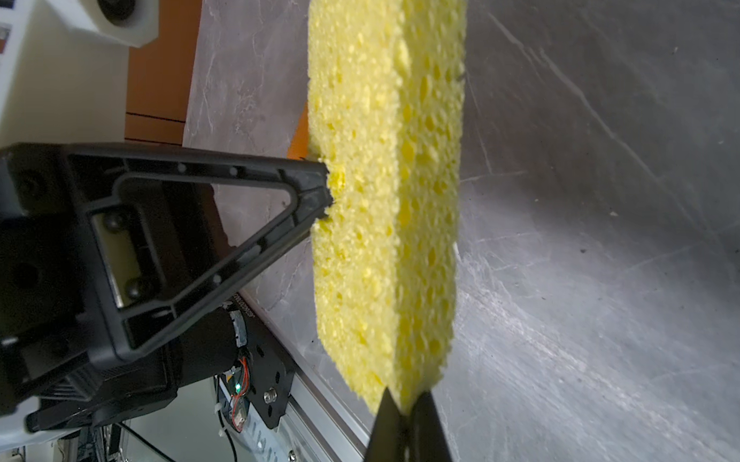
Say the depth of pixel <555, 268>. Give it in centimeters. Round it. 18 cm.
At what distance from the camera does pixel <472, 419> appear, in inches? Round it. 9 in.
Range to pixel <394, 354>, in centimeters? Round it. 8 cm.
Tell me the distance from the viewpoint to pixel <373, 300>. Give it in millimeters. 93 mm.
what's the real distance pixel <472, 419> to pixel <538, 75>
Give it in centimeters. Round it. 19 cm.
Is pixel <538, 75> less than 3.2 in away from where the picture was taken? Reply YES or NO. NO.
